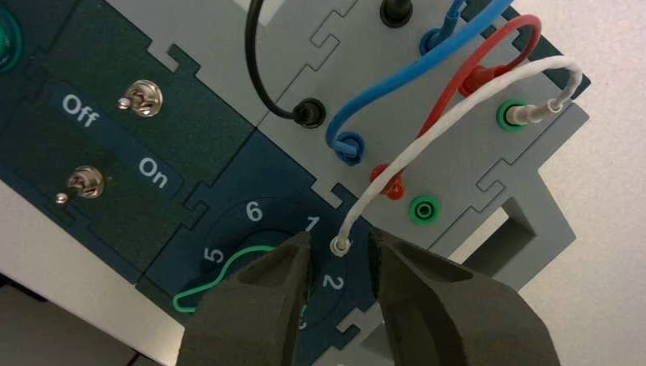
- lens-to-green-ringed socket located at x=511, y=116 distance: 15.2 cm.
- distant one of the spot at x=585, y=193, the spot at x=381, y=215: The spot at x=585, y=193.
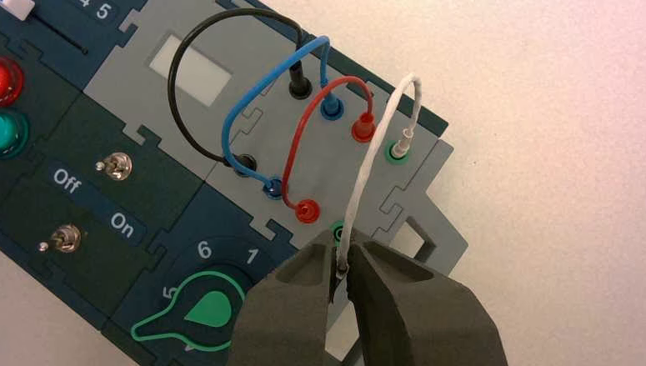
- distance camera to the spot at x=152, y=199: 21.1 cm.
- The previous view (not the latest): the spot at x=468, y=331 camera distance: 7.2 cm.
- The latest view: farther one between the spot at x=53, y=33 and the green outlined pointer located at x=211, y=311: The spot at x=53, y=33.
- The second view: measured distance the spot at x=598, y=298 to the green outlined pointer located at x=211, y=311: 28.8 cm.
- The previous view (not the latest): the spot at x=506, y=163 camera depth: 16.1 cm.
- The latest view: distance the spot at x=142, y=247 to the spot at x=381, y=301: 17.1 cm.
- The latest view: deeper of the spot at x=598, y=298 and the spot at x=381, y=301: The spot at x=598, y=298.
